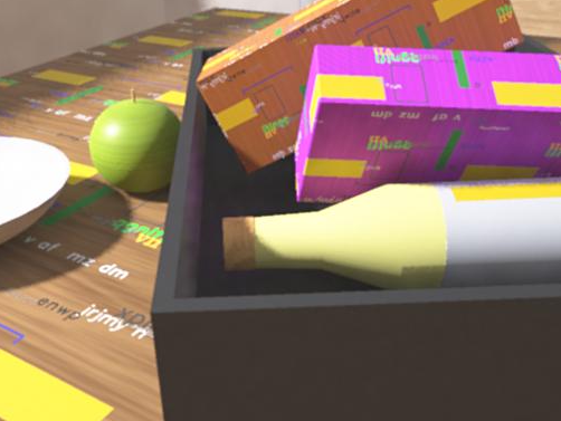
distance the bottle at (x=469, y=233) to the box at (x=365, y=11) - 15.5cm
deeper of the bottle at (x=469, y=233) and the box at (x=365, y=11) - the box
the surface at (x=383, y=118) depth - 34.3cm
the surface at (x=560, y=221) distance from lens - 35.1cm
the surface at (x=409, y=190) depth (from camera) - 36.0cm
